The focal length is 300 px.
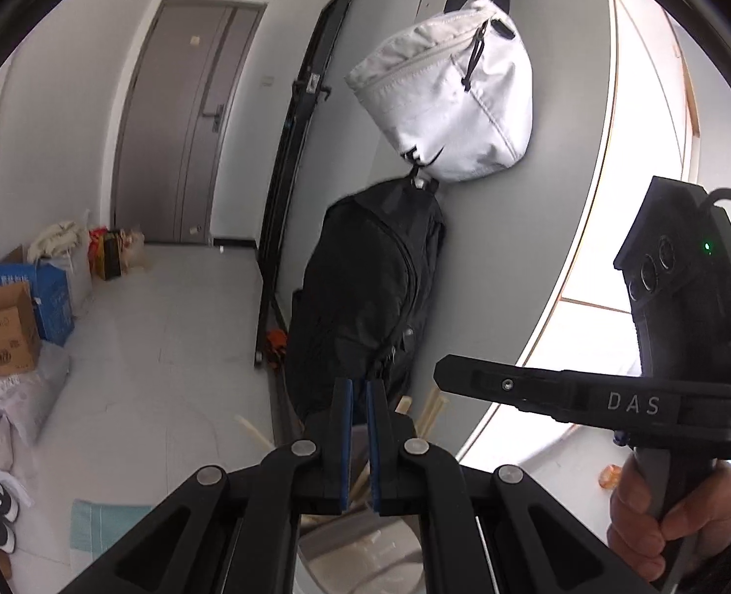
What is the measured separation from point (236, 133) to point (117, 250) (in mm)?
1167

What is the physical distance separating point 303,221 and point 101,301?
109.7cm

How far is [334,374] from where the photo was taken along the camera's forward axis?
1.453ft

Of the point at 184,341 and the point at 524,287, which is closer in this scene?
the point at 524,287

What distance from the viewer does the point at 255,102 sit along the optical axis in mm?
1759

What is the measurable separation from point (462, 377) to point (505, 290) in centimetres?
25.9

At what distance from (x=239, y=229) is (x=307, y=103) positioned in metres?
1.672

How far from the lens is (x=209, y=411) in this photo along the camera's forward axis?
2.652 feet

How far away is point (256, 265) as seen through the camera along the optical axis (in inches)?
78.60

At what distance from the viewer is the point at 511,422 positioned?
450 millimetres

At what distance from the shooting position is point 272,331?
1167 millimetres

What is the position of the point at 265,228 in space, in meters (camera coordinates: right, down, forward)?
(-0.701, -0.489, 2.023)

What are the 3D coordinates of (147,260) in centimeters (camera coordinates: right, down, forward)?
(-137.7, -25.4, 155.8)

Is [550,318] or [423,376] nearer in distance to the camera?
[550,318]

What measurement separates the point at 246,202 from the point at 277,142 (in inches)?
20.16

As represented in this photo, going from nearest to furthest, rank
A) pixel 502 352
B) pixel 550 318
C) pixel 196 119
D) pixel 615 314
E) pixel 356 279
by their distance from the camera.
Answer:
1. pixel 550 318
2. pixel 502 352
3. pixel 356 279
4. pixel 615 314
5. pixel 196 119

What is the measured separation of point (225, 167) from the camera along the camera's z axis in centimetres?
191.4

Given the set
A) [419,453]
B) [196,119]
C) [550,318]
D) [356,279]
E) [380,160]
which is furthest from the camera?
[196,119]

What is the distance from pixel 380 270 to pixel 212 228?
2127 millimetres

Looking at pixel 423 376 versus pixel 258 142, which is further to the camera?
pixel 258 142

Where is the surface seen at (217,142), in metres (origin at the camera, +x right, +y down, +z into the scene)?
(-1.055, -1.132, 1.801)

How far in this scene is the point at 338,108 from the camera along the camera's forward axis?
2.978 feet

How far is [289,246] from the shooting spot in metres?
1.319
